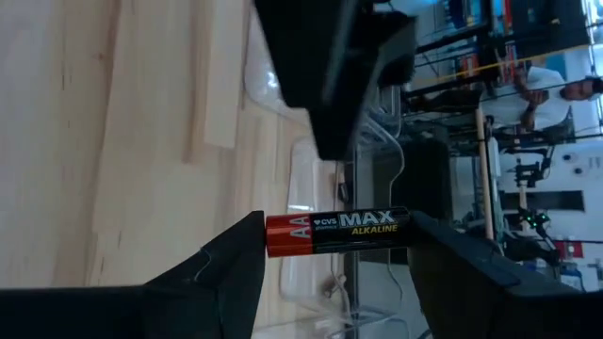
does the black AA battery @ x=340, y=231 sit further than 0.07 m away from the lens Yes.
Find the real distance, not the image one, between the point at x=323, y=138 and the person @ x=545, y=85. In meters, please. Round it. Roughly 3.0 m.
Distance of the person @ x=545, y=85 from the lens? In meters, please. Round it. Roughly 2.4 m.
Say the depth of the point at x=552, y=162. In meters, please. Round it. Roughly 3.0 m.
Which one is less deep in the scene, the point at x=436, y=93 or the point at x=494, y=68? The point at x=494, y=68.
